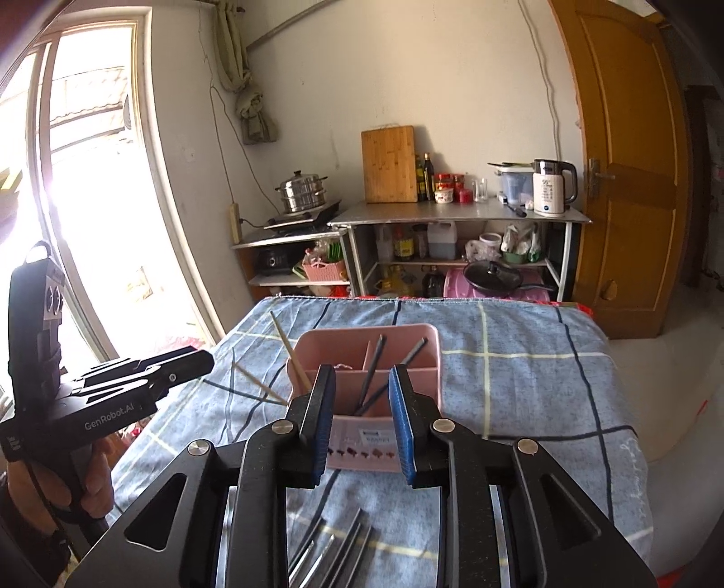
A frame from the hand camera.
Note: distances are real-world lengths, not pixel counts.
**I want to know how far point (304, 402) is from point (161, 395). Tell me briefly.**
Around 0.110 m, point to point.

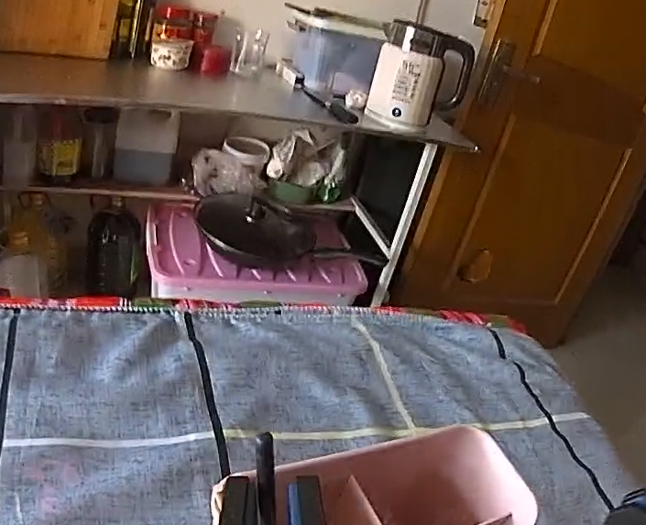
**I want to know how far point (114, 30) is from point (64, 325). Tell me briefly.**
Around 1.058 m, point to point.

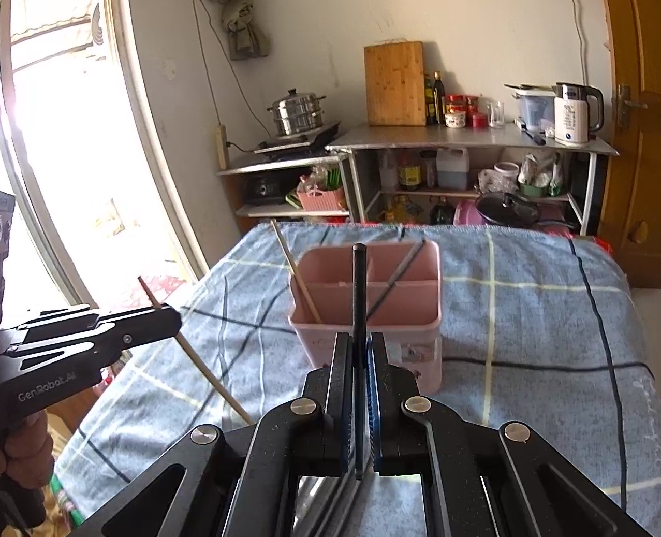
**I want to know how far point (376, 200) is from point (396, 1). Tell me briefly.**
Around 1.069 m, point to point.

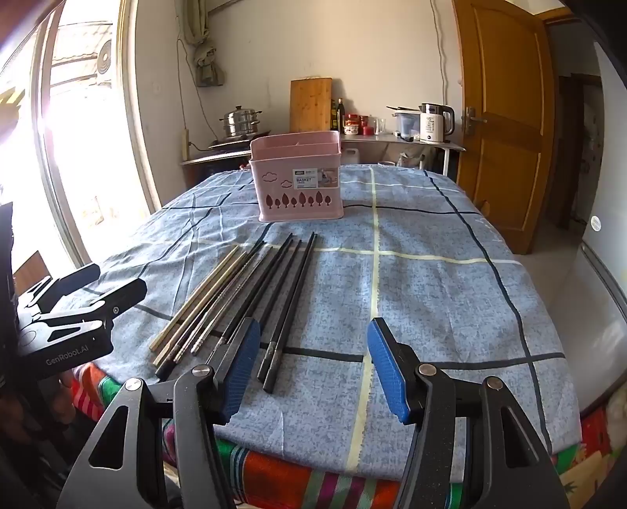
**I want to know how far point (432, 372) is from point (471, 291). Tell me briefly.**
Around 0.209 m, point to point.

